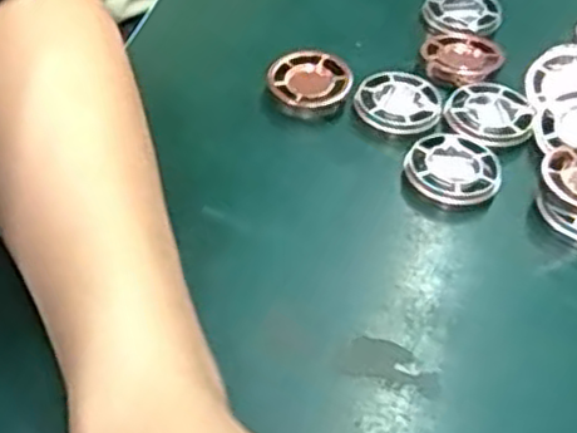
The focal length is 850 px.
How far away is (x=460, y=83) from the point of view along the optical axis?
42.6 cm

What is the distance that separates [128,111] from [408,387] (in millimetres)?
146

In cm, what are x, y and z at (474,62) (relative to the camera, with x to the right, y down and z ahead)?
(9.0, -7.7, 43.8)

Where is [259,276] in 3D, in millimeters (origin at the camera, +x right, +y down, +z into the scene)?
(-13, 24, 341)

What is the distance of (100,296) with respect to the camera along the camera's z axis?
248 millimetres

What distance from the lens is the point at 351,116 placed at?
41.1 cm

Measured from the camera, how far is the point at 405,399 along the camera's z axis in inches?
12.26

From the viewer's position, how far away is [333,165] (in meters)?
0.394

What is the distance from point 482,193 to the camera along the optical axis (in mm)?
373

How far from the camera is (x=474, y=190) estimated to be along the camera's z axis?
14.68 inches

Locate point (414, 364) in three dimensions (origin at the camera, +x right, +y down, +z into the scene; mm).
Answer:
(44, 54, 320)

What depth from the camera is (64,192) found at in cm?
27.4

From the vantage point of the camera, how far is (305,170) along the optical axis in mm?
389

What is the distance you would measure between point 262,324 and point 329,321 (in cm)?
2.5
